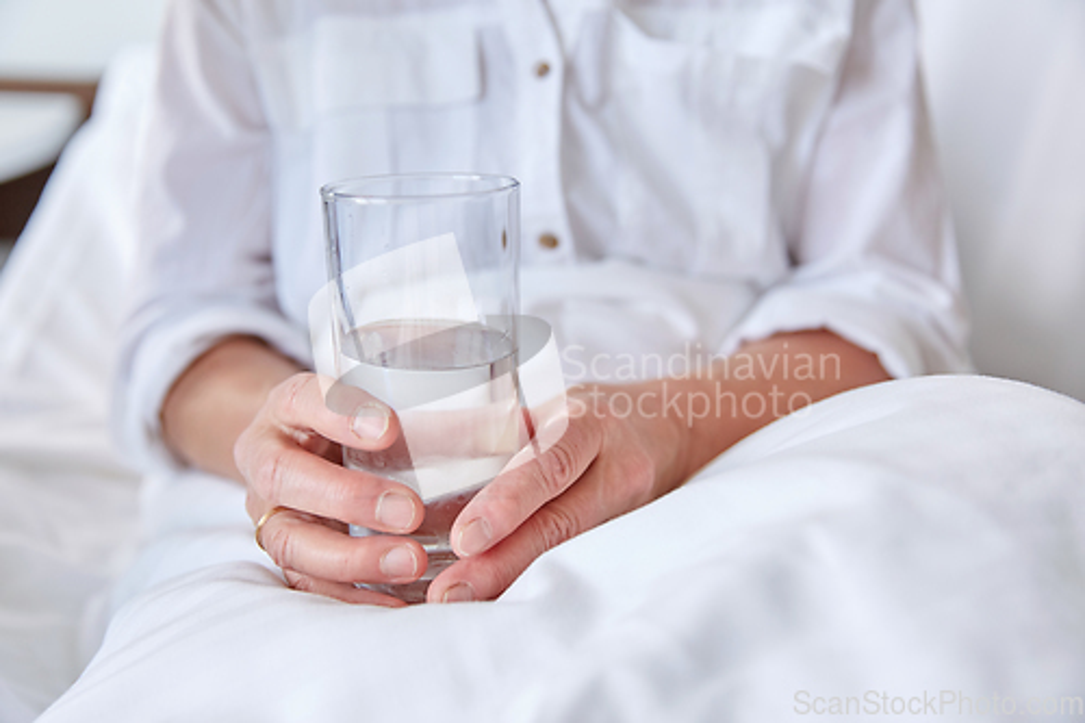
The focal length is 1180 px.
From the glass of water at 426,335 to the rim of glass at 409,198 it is 4.3 cm.
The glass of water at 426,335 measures 5.9 cm across.
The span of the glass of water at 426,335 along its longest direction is 13.5 cm.
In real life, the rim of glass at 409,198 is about 6.6 cm long.
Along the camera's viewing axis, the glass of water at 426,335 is 37.4 cm out.
